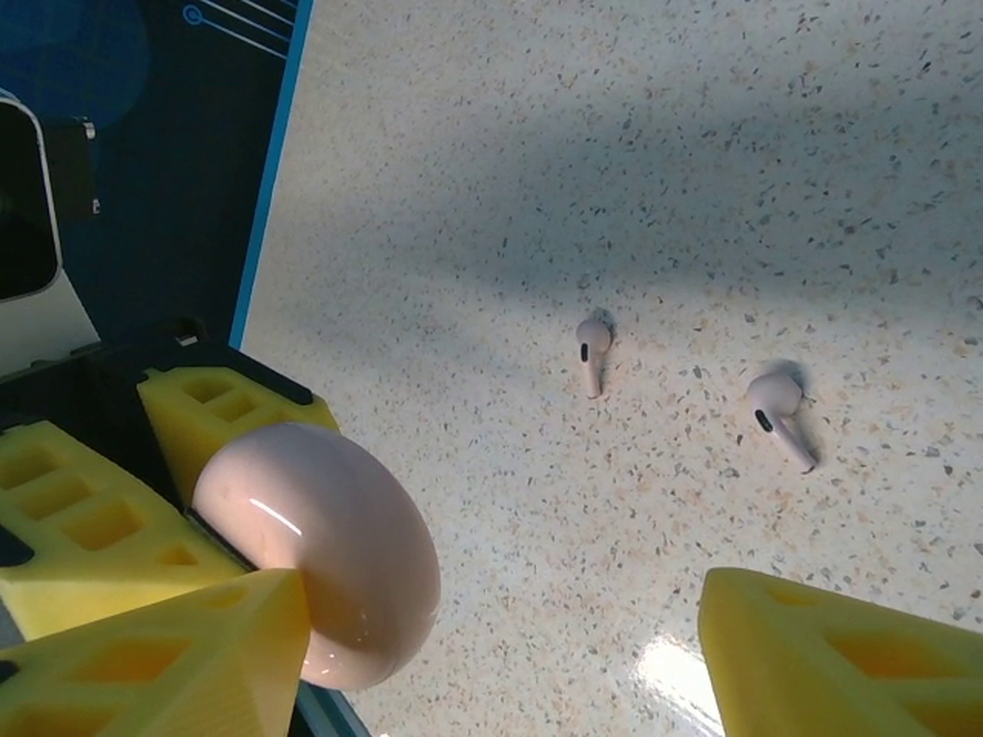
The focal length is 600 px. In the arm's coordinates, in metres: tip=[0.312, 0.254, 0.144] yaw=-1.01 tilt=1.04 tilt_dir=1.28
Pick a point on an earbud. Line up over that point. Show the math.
Earbud: at (773, 392)
Spot straight below the gripper: (835, 559)
Error right in the image ≈ -0.008 m
Error up in the image ≈ 0.051 m
Image right, in the arm's axes = (cos(yaw), sin(yaw)) = (cos(-1.01), sin(-1.01)) = (0.532, -0.847)
Image up, in the arm's axes = (-sin(yaw), cos(yaw)) = (0.847, 0.532)
Move = error right * image right + error up * image up = -0.008 * (0.532, -0.847) + 0.051 * (0.847, 0.532) = (0.039, 0.034) m
Goal = tip + move = (0.312, 0.254) + (0.039, 0.034) = (0.351, 0.288) m
Distance to move = sqrt(0.039^2 + 0.034^2) = 0.052 m
Lined up already (within 0.02 m)? 0.052 >= 0.02, so no
